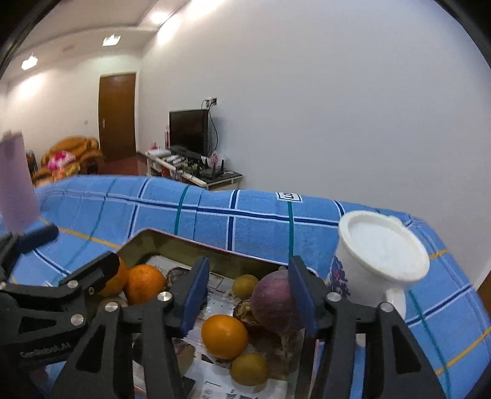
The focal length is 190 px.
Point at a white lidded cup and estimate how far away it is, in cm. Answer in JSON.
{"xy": [380, 246], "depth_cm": 13.3}
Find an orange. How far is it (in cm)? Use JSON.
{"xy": [224, 336], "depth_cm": 11.6}
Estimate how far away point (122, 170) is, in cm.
294.2
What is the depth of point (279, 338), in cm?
14.4
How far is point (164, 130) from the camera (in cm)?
243.2
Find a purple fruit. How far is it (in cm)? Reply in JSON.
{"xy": [276, 302], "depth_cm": 11.4}
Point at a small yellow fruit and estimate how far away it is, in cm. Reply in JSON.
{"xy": [244, 284], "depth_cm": 17.6}
